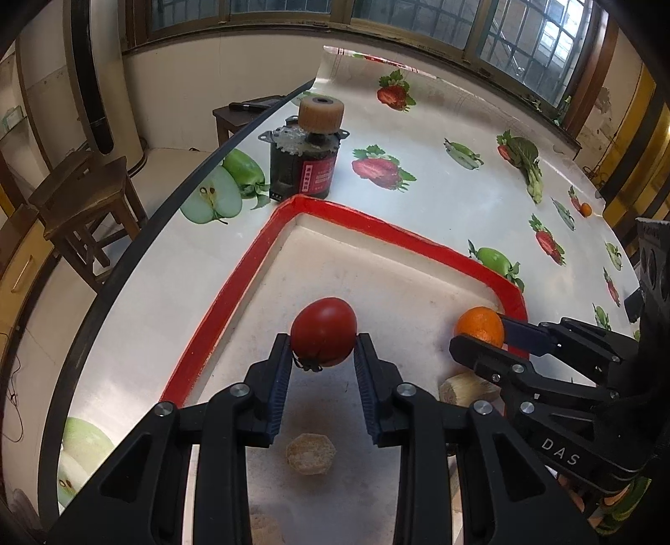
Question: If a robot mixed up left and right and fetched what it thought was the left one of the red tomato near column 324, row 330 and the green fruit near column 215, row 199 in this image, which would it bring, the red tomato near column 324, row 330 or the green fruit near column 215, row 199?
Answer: The red tomato

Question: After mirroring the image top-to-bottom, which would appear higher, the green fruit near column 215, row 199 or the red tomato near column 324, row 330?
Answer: The red tomato

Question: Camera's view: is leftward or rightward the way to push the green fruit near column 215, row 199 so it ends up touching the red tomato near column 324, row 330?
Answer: Rightward

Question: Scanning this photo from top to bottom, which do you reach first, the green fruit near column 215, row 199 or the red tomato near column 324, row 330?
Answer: The green fruit

